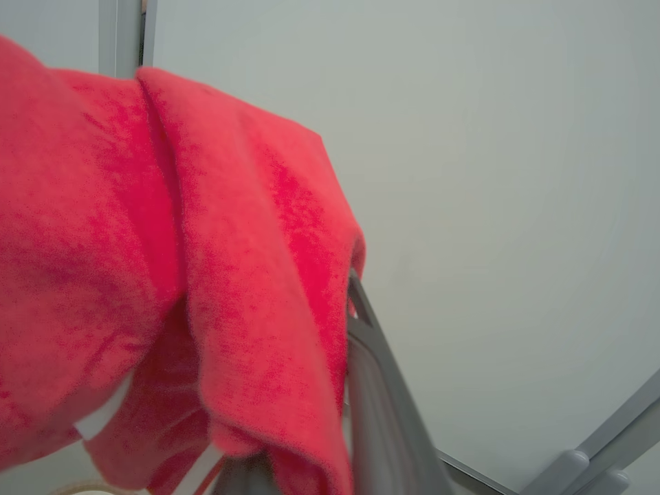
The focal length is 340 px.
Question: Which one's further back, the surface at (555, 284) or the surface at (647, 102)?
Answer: The surface at (555, 284)

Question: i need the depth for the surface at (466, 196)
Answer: About 19.7 inches

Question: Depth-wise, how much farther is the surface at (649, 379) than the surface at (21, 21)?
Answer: About 3.5 inches

